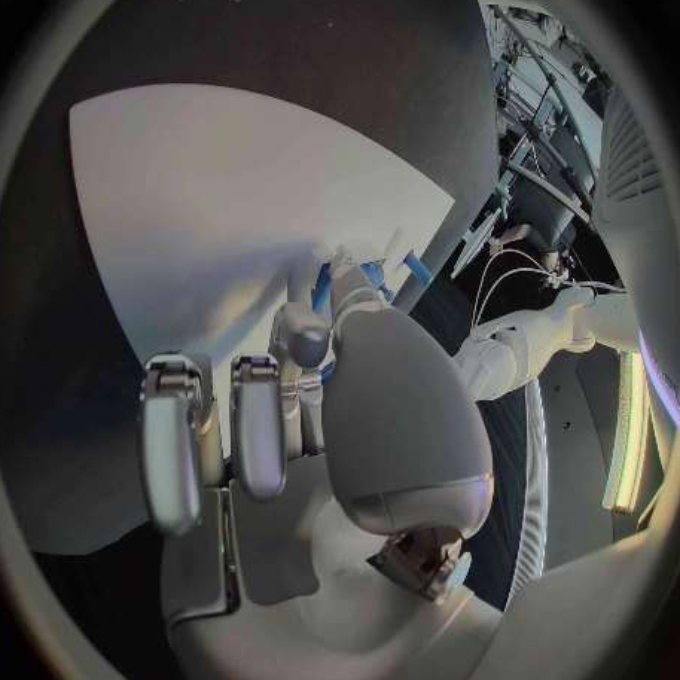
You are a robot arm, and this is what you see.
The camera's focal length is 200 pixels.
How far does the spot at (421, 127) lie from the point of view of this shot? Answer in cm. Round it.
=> 11cm.
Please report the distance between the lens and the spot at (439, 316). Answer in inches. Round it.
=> 70in.
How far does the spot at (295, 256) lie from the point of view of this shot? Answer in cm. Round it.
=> 12cm.
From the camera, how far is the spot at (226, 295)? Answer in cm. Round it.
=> 10cm.
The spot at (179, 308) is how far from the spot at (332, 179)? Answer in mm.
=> 98mm.
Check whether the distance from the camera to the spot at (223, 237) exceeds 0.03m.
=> Yes.
